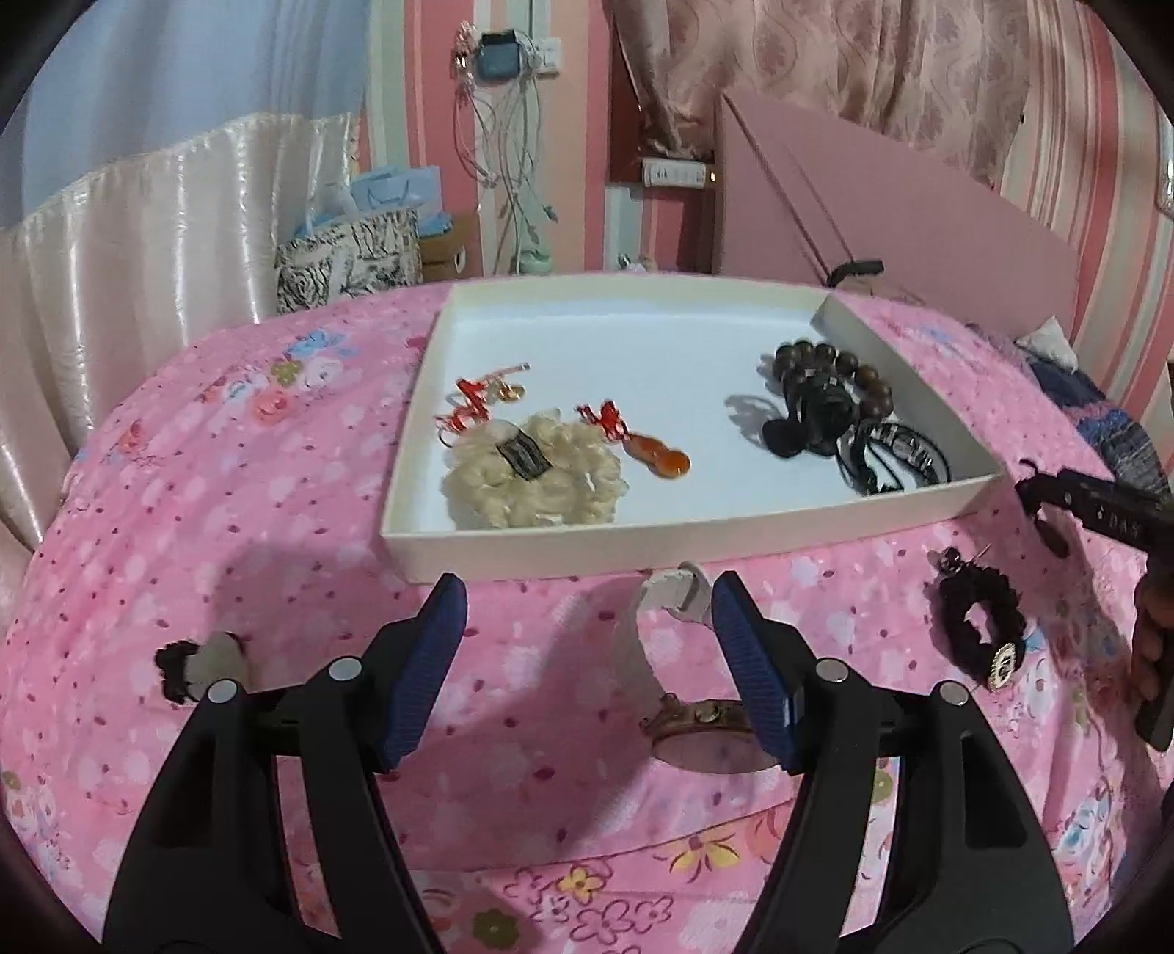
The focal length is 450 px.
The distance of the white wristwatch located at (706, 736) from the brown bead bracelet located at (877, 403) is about 9.8 inches.
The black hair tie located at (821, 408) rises 1.7 inches from the bed.
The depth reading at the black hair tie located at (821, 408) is 8.5 inches.
